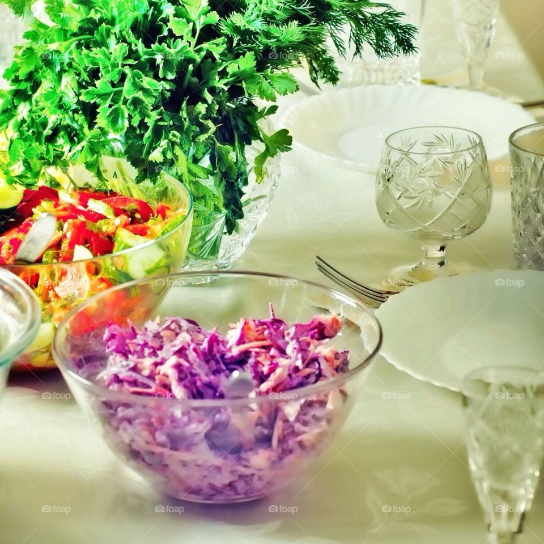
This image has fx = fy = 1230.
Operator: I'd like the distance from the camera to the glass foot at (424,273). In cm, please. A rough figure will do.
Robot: 91 centimeters
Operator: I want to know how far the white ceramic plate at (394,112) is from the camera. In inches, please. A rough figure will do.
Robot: 47 inches
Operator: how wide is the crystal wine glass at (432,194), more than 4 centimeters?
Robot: Yes
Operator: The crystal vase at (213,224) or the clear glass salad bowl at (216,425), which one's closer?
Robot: The clear glass salad bowl
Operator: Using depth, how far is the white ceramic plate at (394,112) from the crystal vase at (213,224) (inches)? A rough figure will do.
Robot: 14 inches
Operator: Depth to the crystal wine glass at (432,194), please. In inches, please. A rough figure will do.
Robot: 35 inches
